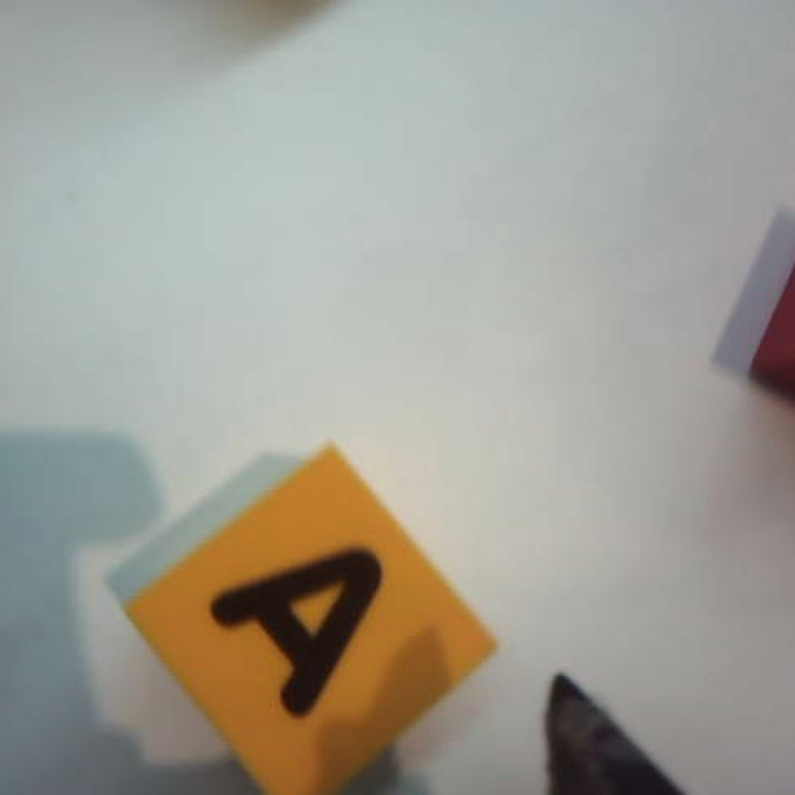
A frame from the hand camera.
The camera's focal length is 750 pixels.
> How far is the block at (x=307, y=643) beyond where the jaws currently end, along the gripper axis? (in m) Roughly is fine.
0.03 m
